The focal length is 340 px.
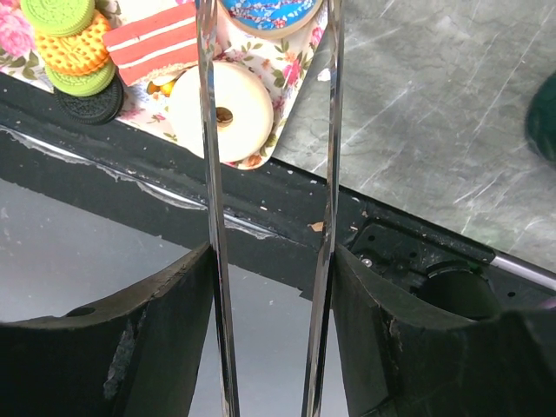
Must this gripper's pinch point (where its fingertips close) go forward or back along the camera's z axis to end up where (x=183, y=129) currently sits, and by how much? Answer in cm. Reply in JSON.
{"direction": "forward", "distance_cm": 8.2}

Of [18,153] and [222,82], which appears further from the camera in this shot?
[18,153]

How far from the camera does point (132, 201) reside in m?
0.307

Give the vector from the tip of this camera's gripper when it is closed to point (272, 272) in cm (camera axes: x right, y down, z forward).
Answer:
(-0.6, 4.5, 18.2)

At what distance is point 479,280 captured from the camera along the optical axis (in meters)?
0.274

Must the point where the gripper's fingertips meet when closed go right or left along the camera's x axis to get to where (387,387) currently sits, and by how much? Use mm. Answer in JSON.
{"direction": "right", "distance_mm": 25}

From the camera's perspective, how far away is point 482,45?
0.219m

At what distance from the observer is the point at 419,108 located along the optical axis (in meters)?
0.243

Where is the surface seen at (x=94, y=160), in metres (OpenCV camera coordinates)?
(-0.165, -0.040, 0.293)

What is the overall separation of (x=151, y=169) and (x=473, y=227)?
10.94 inches

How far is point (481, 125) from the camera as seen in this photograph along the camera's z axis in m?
0.244

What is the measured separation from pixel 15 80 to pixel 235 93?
7.38 inches

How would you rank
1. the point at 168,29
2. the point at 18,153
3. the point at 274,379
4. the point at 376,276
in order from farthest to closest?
the point at 274,379
the point at 18,153
the point at 168,29
the point at 376,276

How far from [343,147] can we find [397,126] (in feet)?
0.138

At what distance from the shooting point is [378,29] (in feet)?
0.725

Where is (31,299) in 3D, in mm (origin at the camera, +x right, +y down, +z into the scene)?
(-295, 108, 394)

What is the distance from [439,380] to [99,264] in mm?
373

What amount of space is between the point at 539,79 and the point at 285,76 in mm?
169

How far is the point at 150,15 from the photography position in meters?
0.228

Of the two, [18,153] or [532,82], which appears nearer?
[532,82]

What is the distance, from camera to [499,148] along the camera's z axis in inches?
9.86

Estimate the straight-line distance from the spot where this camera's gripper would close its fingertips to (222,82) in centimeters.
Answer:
12.3

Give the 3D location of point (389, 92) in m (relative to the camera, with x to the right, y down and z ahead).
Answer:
(0.074, -0.081, 0.240)

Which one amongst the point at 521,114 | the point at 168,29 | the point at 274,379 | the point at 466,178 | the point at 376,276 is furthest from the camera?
the point at 274,379

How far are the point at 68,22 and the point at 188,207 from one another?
15.6 cm

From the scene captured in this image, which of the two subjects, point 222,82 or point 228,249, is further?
point 228,249

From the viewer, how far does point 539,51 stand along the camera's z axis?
0.217 metres
